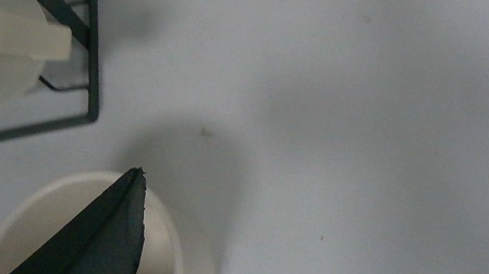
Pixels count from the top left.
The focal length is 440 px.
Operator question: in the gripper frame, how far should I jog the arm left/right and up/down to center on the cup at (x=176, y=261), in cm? left by 4.6 cm, down by 8.9 cm
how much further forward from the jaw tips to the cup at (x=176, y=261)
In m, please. about 0.041 m
